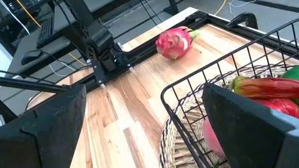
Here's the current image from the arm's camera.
* **gap fingertips the red pepper at (274,89) (centimetres):** 29
